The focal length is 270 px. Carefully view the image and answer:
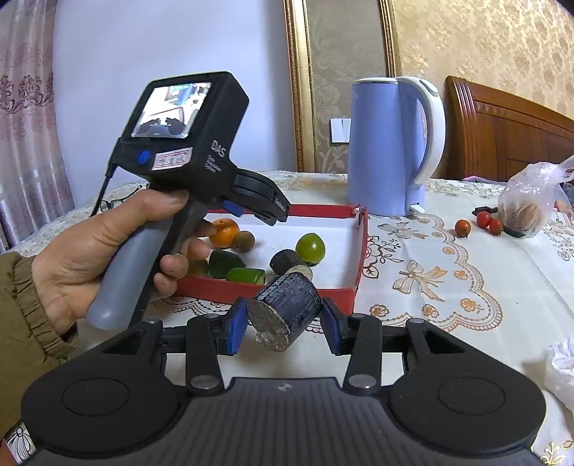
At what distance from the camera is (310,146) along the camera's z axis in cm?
91.2

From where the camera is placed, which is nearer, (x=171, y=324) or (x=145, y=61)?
(x=171, y=324)

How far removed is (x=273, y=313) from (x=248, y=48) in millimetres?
1065

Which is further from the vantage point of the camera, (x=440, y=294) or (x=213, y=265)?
(x=213, y=265)

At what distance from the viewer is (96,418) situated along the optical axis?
36 millimetres

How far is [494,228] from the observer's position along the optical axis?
0.327 metres

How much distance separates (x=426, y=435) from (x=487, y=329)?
0.221m

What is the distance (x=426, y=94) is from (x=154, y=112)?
1.112 feet

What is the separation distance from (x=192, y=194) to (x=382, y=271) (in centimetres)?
21.6

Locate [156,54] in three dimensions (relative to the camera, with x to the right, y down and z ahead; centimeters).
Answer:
(-54.1, -78.4, 84.0)

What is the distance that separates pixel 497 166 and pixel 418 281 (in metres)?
0.983

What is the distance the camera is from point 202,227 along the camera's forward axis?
218 millimetres

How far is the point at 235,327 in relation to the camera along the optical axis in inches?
3.93

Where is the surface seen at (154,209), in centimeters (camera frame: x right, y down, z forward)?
(-8.0, -1.8, 15.1)

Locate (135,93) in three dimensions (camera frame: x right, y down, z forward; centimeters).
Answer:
(-65.4, -63.8, 91.6)

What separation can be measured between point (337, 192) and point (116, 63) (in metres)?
1.159

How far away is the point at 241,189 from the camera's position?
18.8cm

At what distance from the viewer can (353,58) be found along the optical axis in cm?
77.4

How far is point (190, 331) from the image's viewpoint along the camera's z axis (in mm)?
82

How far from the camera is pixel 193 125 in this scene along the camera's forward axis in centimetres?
14.2

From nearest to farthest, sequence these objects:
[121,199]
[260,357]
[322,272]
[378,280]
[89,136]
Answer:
[260,357] → [378,280] → [322,272] → [121,199] → [89,136]

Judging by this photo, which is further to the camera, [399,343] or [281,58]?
[281,58]

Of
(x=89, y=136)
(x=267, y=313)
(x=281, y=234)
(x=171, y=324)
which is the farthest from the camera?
(x=89, y=136)
